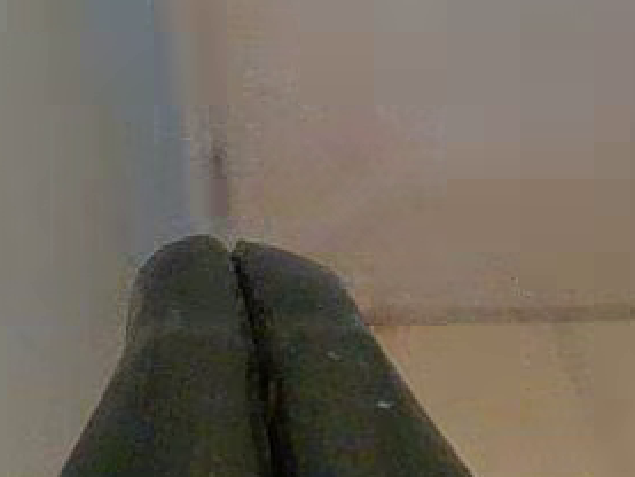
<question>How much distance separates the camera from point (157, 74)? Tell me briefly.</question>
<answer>Roughly 0.987 meters.</answer>
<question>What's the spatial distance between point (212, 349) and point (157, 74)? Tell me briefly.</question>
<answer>The distance is about 0.948 meters.</answer>
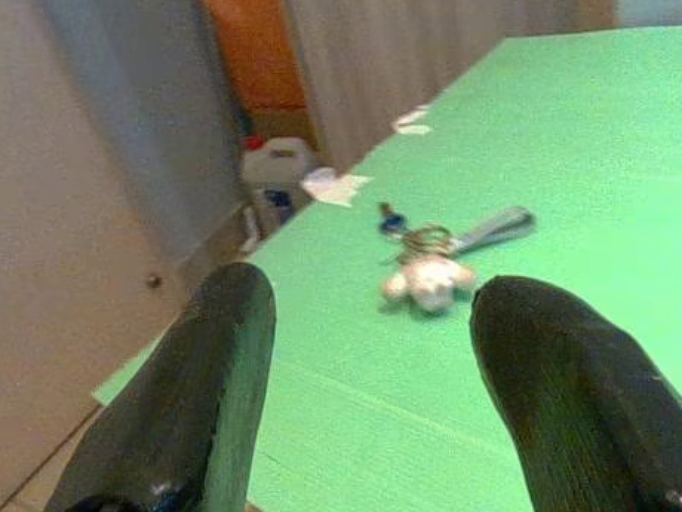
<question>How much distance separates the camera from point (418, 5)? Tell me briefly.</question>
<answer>Roughly 0.884 meters.</answer>
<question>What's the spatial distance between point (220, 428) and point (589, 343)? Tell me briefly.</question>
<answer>The distance is about 0.045 meters.</answer>
